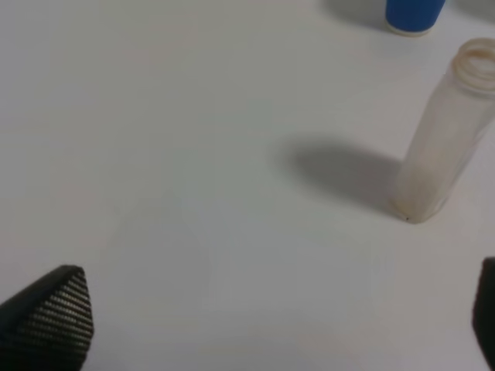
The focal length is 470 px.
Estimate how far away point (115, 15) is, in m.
0.58
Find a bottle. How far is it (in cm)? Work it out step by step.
Location: (445, 148)
Edge pixels: (423, 114), (478, 146)
Span in the image = sqrt((478 - 423)^2 + (146 - 114)^2) = 64 px
Actual span ≈ 4.1 cm
Distance from the camera = focal length * actual span / span in the image = 470 * 4.1 / 64 = 30.1 cm
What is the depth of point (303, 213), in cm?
38.8
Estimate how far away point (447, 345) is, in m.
0.32
